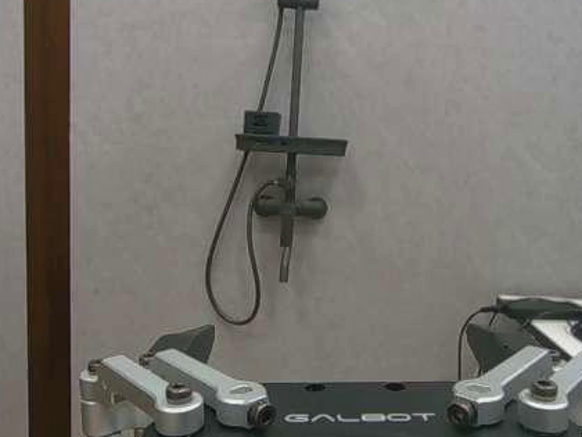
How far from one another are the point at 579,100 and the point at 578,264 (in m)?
0.45

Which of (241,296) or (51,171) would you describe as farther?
(241,296)

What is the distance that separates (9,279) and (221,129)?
2.449 ft

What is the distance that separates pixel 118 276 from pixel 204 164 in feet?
1.32

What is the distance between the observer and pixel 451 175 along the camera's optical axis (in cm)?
147.8

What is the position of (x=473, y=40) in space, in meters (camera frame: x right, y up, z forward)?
(0.489, 0.476, 1.434)

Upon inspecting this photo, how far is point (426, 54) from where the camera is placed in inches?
56.94

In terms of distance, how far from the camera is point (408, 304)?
1525 mm

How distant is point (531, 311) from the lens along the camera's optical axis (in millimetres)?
1238

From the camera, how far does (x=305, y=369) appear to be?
1.56 meters

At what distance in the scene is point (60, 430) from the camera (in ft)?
2.43

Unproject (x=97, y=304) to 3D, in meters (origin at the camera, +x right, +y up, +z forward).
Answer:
(-0.549, -0.245, 1.578)

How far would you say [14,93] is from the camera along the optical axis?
1.51 meters

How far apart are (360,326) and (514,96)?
2.496 ft

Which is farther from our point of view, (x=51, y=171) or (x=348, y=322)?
(x=348, y=322)

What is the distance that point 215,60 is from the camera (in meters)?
1.48

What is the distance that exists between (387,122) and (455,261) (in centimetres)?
42.8

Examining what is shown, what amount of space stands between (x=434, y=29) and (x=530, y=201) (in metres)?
0.54

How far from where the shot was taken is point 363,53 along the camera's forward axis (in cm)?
145.6

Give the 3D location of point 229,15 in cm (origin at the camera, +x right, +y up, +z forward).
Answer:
(-16.5, 54.4, 146.6)
